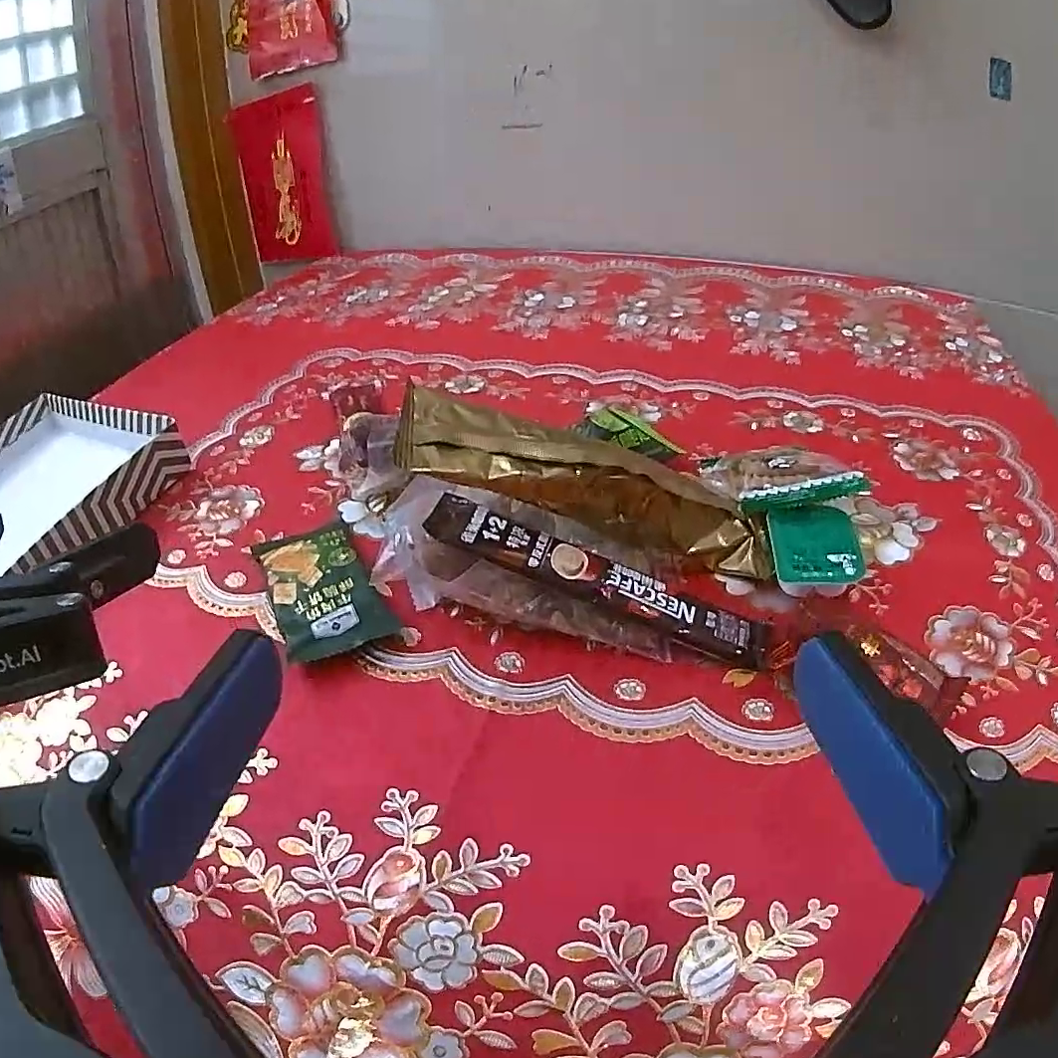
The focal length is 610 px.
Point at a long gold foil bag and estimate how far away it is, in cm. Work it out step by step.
Position in the image: (613, 489)
Edges: (576, 519), (602, 441)
Size in the image = sqrt((602 - 576)^2 + (519 - 441)^2) = 82 px
True size ≈ 3.1 cm
Distance = focal length * true size / size in the image = 610 * 3.1 / 82 = 23.1 cm
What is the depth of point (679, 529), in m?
0.255
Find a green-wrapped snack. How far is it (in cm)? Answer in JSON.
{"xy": [325, 601], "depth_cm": 25.5}
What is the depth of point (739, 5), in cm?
49.6
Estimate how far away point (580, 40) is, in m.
0.572
